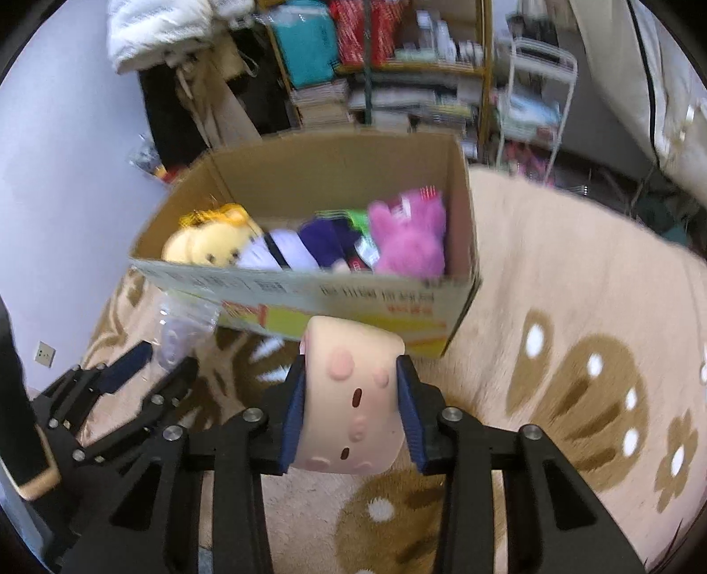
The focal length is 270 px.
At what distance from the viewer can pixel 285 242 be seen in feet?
0.64

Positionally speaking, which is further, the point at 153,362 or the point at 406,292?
the point at 153,362

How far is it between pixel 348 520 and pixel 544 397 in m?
0.19

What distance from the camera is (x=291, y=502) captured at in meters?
0.16

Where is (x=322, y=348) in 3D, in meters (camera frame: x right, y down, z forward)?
(-0.013, 0.025, 0.108)

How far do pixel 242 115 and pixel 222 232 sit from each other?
0.86m

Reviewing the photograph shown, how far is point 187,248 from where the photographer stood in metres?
0.20

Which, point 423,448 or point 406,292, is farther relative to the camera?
point 406,292

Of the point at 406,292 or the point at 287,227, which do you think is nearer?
the point at 406,292

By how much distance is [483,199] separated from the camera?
11.45 inches

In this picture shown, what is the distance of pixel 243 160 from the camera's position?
235 mm

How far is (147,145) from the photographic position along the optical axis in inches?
28.90

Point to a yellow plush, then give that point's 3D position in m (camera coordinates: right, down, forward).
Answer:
[211, 247], at (-0.121, -0.034, 0.211)

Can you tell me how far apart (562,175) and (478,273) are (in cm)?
121.4

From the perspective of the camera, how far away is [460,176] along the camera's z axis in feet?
0.55

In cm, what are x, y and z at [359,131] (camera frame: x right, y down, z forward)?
(0.5, -12.7, 19.9)

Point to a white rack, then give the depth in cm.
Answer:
(535,95), 58.1 cm

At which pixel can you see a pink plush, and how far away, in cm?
(411, 238), 19.4 cm

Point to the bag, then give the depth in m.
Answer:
(175, 335), 0.157 m

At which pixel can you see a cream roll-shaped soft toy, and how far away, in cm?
(353, 397), 10.1 cm

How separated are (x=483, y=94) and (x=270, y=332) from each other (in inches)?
36.95

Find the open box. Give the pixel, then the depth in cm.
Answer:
[308,290], 14.1 cm

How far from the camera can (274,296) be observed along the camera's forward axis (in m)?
0.15
